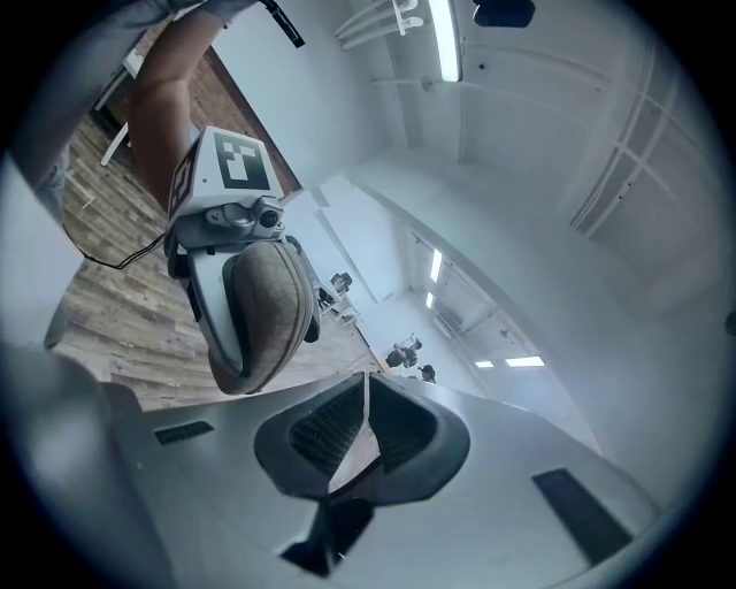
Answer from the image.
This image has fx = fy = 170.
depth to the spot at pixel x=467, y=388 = 5.17 m
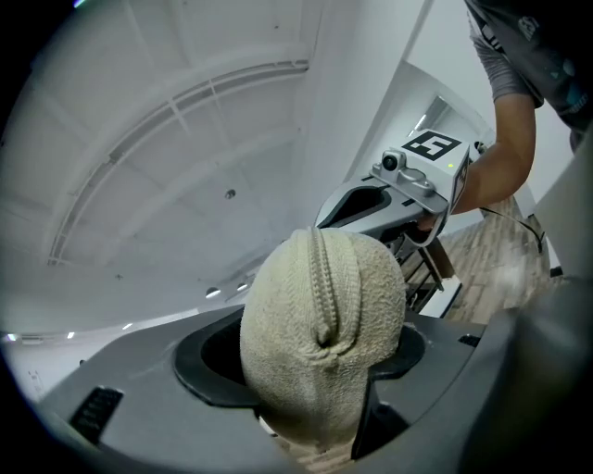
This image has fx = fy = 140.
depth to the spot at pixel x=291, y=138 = 2.56 m
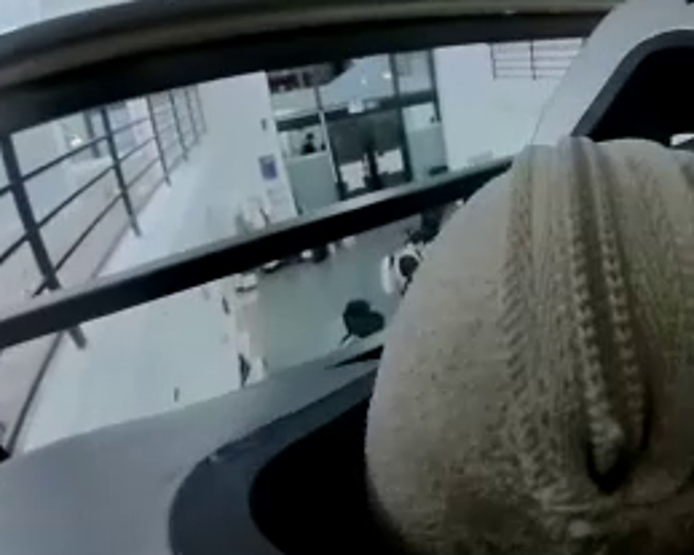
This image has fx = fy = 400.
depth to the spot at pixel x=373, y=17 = 0.35 m
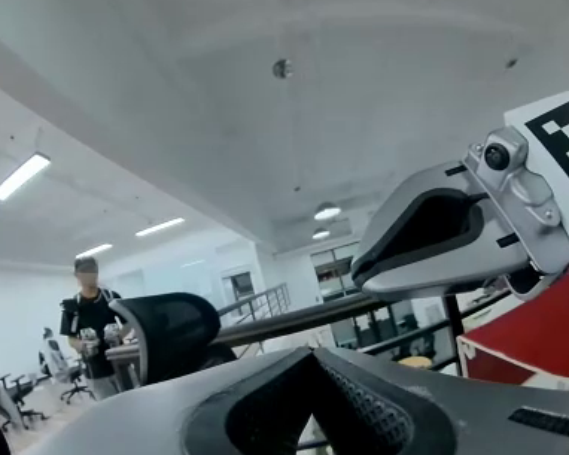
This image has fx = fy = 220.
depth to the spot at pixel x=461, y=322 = 0.79 m
